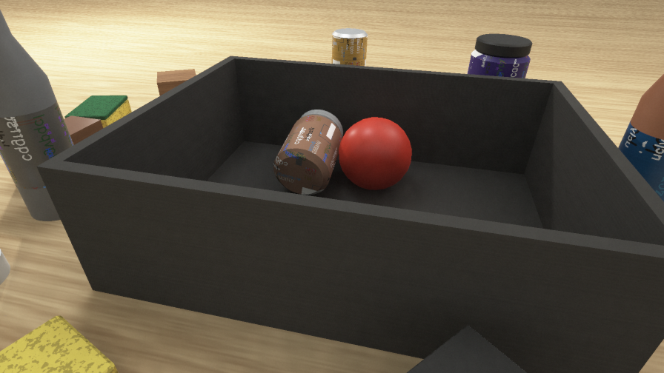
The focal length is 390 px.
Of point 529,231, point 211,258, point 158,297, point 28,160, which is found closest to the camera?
point 529,231

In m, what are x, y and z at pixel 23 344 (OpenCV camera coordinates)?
(-0.201, 0.103, 0.256)

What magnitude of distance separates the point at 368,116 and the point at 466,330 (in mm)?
329

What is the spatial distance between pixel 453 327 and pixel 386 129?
22.1cm

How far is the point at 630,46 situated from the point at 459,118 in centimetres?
98.9

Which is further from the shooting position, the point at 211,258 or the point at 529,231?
the point at 211,258

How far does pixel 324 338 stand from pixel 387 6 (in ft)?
5.46

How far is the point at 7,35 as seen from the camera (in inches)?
13.25

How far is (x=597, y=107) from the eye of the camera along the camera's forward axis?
0.70 m

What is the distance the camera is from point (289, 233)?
24.6cm

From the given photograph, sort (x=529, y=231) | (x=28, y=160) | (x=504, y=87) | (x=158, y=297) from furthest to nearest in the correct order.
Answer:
(x=504, y=87) > (x=28, y=160) > (x=158, y=297) > (x=529, y=231)

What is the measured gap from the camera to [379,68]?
47.2cm

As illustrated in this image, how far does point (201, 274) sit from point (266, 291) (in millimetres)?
50

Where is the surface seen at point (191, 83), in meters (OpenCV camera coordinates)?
(-0.149, -0.110, 0.417)

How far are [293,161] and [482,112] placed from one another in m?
0.23

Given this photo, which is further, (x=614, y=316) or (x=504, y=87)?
(x=504, y=87)

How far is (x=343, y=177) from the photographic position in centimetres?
48.3

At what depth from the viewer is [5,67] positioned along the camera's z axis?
0.34 metres

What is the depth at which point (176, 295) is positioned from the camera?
0.31 metres

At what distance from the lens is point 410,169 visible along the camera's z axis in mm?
503

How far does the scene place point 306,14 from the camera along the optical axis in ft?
4.87

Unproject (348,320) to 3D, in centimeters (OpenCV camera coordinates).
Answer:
(1.2, 9.4, 27.7)
